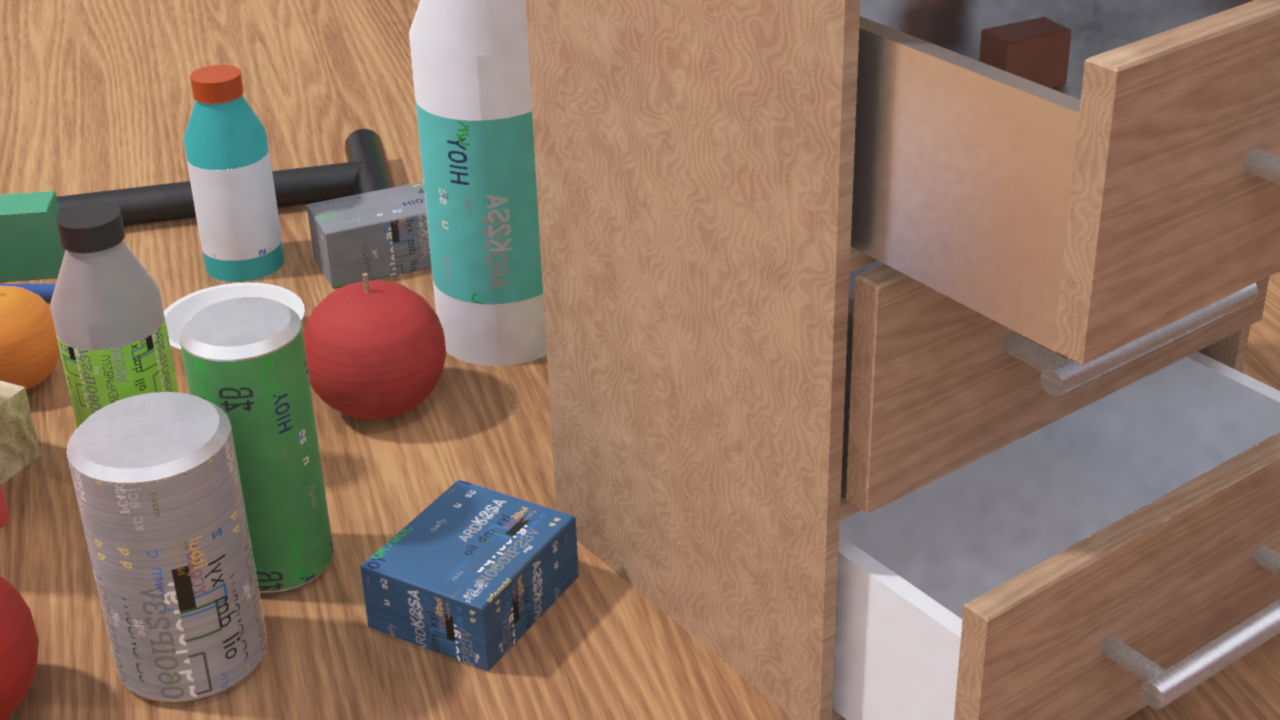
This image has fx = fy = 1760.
[INFO] sensor-to-pixel 632,537 distance: 80.5 cm.
[INFO] the block near 1029,50 observed depth: 72.4 cm.
[INFO] the can near 269,430 camera depth: 77.5 cm.
[INFO] camera depth of the box near 471,573: 77.3 cm.
[INFO] pixel 632,537 distance from the box near 471,573: 7.9 cm.
[INFO] range to pixel 756,635: 74.3 cm.
